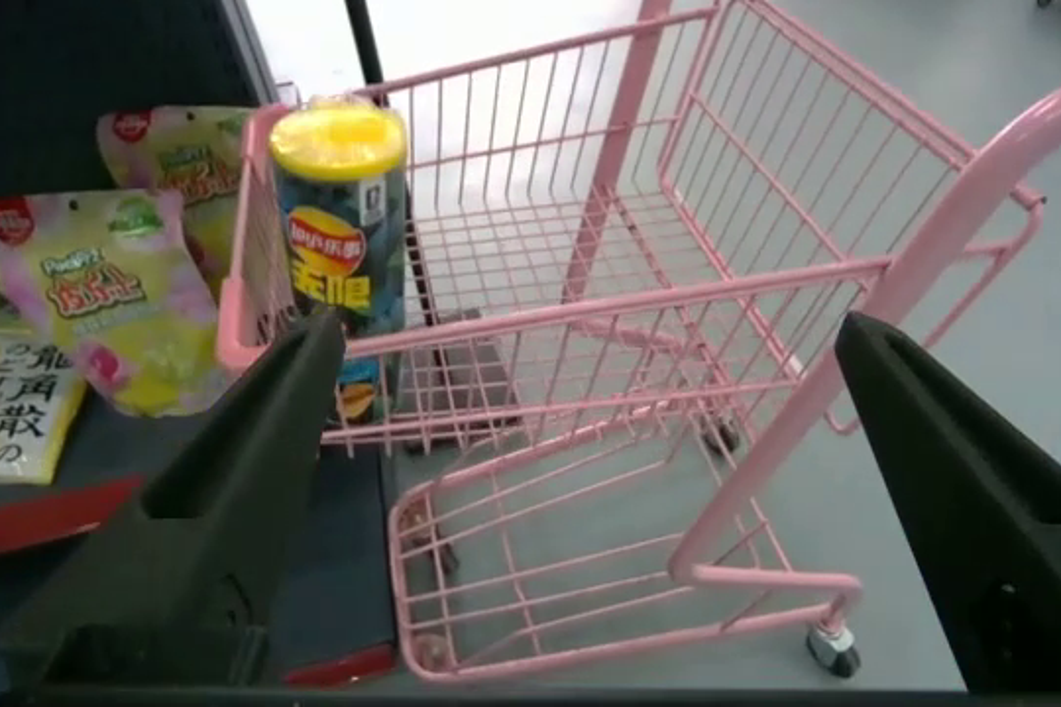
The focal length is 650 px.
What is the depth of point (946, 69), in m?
2.05
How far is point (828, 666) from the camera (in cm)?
91.7
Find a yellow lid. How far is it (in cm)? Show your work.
Location: (336, 140)
Opposite edges: (270, 141), (405, 141)
Size in the image = 405 - 270 = 135 px
Real size ≈ 6.5 cm
Depth = focal length × real size / size in the image = 650 × 6.5 / 135 = 31.3 cm
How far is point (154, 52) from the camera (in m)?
0.58
